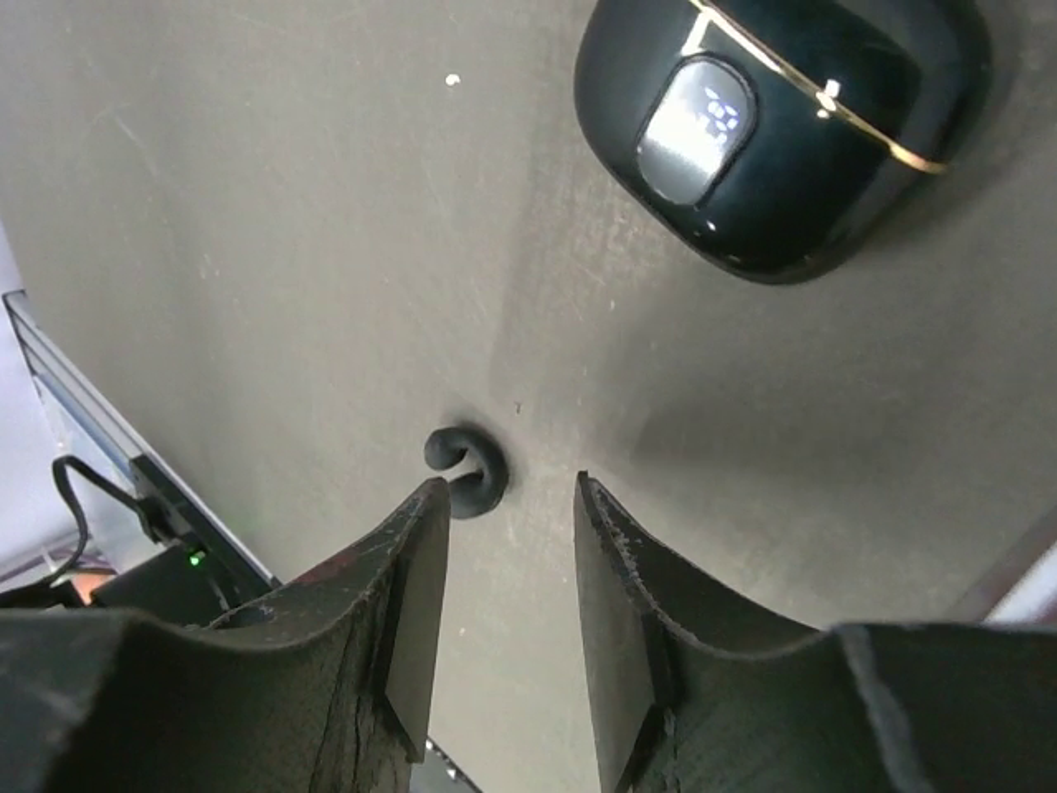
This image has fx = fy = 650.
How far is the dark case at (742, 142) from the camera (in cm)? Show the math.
True size ≈ 5.1 cm
Opposite edges: (588, 142), (960, 142)
Size in the image = 960 − 588 = 372 px
Distance = focal length × true size ÷ size in the image = 650 × 5.1 ÷ 372 = 8.9 cm
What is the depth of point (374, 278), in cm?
18.6
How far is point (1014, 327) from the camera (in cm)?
9.2
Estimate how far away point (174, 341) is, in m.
0.310
